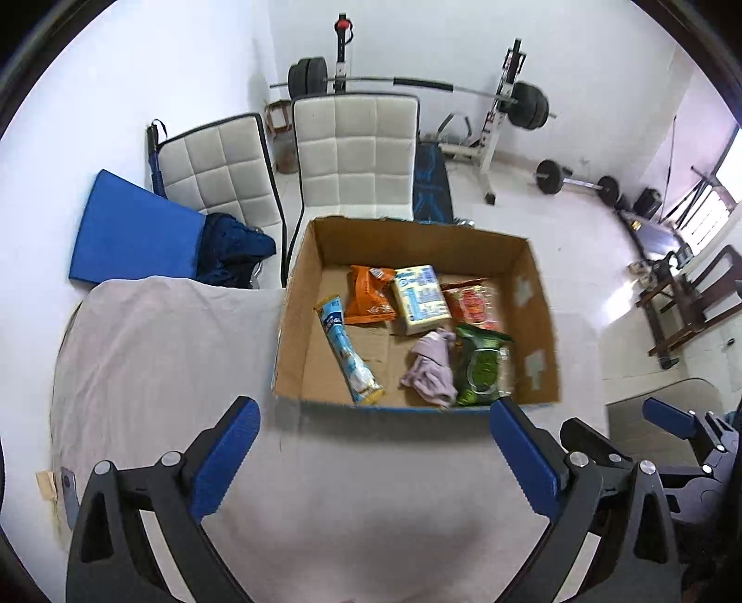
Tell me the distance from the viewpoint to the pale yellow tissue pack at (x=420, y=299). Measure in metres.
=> Around 0.40 metres
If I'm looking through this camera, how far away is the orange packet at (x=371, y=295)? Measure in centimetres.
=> Around 40 centimetres
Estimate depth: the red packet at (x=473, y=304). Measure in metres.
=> Around 0.42 metres
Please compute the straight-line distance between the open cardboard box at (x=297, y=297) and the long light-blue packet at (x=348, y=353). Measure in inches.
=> Around 4 inches
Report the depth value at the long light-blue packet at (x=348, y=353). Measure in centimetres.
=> Around 38 centimetres
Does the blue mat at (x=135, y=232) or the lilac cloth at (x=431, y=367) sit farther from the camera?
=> The blue mat
